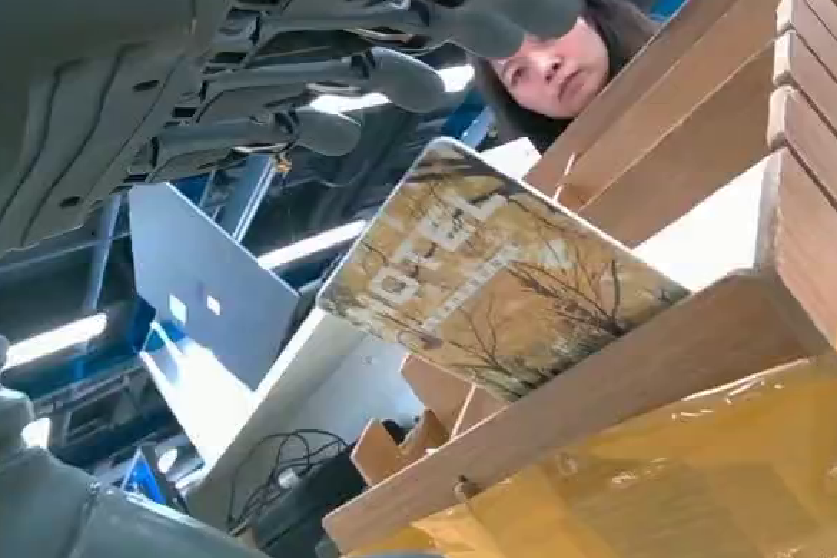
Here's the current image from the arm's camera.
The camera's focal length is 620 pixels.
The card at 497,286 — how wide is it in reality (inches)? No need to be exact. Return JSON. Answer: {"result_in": 2}
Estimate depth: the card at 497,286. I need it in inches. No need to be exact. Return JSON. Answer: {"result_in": 4}
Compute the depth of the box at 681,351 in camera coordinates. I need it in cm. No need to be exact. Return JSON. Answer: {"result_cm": 9}
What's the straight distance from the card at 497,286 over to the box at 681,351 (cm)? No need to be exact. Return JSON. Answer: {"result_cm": 3}
